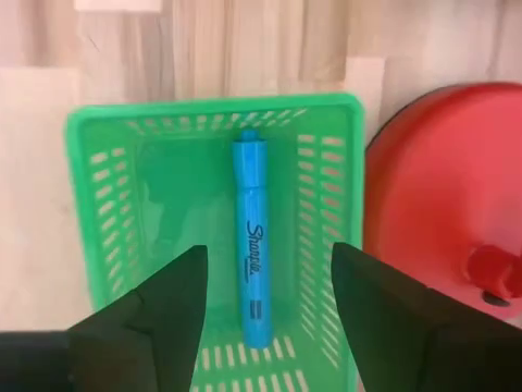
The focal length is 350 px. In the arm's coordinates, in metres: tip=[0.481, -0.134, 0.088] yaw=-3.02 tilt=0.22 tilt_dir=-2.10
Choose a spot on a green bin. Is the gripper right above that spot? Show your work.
Green bin: at (106, 196)
Spot straight below the gripper: (240, 208)
Offset right in the image ≈ -0.060 m
Offset up in the image ≈ 0.011 m
Image right, in the arm's axes = (cos(yaw), sin(yaw)) = (cos(-3.02), sin(-3.02)) = (-0.993, -0.121)
Image up, in the arm's axes = (-sin(yaw), cos(yaw)) = (0.121, -0.993)
Move = offset right * image right + offset up * image up = -0.060 * (-0.993, -0.121) + 0.011 * (0.121, -0.993) = (0.061, -0.004) m
New position = tip + move = (0.481, -0.134) + (0.061, -0.004) = (0.542, -0.138) m
Length of the move = sqrt(0.061^2 + (-0.004)^2) = 0.061 m
Lined up (within 0.02 m)? 0.061 >= 0.02, so no
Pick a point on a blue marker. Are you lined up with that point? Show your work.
Blue marker: at (250, 253)
Spot straight below the gripper: (240, 208)
Offset right in the image ≈ 0.005 m
Offset up in the image ≈ -0.025 m
Image right, in the arm's axes = (cos(yaw), sin(yaw)) = (cos(-3.02), sin(-3.02)) = (-0.993, -0.121)
Image up, in the arm's axes = (-sin(yaw), cos(yaw)) = (0.121, -0.993)
Move = offset right * image right + offset up * image up = 0.005 * (-0.993, -0.121) + (-0.025) * (0.121, -0.993) = (-0.008, 0.024) m
New position = tip + move = (0.481, -0.134) + (-0.008, 0.024) = (0.473, -0.110) m
Length of the move = sqrt((-0.008)^2 + 0.024^2) = 0.025 m
Lined up (within 0.02 m)? 0.025 >= 0.02, so no
